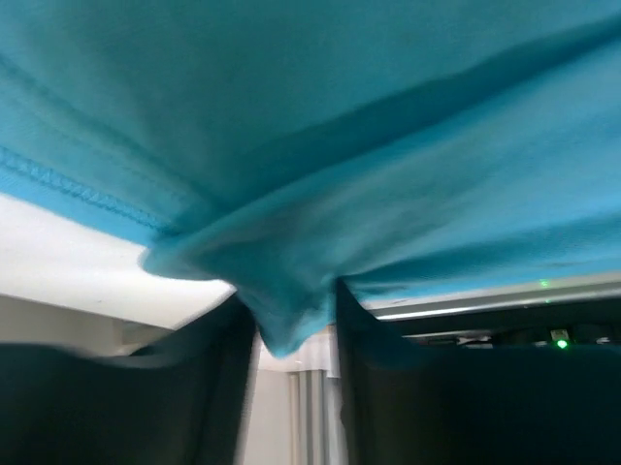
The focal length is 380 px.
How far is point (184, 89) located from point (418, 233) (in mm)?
66

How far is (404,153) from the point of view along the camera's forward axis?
0.220 feet

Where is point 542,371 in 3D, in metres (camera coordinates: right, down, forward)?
(0.020, 0.012, 0.033)

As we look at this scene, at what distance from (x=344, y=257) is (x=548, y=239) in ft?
0.191

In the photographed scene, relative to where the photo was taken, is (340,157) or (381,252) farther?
(381,252)

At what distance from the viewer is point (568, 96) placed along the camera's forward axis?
0.057m

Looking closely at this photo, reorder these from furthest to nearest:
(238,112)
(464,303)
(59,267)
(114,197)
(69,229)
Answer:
(464,303), (59,267), (69,229), (114,197), (238,112)

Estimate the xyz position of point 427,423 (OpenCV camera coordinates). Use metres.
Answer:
(0.013, 0.022, 0.043)

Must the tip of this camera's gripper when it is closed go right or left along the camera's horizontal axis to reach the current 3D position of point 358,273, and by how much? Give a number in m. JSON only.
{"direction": "right", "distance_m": 0.022}

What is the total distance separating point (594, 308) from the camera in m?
0.188

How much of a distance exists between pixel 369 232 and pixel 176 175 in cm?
4.7

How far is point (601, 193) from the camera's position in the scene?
0.278 feet

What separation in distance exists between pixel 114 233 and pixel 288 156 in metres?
0.056

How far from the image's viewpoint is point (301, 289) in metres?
0.120

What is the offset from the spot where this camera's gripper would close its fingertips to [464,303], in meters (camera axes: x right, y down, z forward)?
(0.087, 0.019, 0.049)

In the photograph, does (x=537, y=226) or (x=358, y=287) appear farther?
(x=358, y=287)

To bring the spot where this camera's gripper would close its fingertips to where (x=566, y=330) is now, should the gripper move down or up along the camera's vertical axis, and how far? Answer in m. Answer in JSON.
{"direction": "down", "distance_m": 0.032}

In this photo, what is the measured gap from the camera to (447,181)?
0.250 ft

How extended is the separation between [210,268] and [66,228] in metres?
0.043

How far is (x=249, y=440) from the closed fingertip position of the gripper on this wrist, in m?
0.346

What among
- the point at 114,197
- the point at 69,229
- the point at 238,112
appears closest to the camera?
the point at 238,112

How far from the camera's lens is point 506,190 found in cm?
8.1

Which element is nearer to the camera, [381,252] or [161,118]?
[161,118]

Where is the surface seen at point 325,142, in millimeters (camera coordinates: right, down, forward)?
(3, -17, 68)

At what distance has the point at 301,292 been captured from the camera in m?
0.122

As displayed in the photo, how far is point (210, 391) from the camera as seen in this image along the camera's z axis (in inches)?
3.15
